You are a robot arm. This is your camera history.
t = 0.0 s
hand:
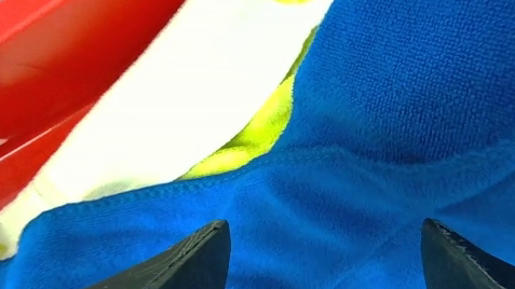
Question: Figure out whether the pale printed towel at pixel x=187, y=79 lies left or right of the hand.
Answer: Left.

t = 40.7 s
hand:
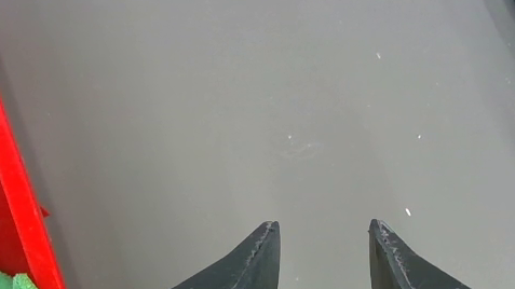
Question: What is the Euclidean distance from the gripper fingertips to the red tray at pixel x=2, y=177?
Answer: 0.231 m.

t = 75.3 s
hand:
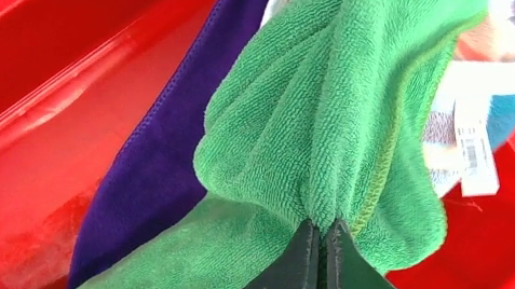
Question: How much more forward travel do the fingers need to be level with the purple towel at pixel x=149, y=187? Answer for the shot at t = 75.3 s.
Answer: 0.087 m.

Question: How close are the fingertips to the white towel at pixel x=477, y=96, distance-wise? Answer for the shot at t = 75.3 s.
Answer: 0.118 m.

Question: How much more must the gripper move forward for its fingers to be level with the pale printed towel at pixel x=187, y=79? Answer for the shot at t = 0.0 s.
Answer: 0.059 m.

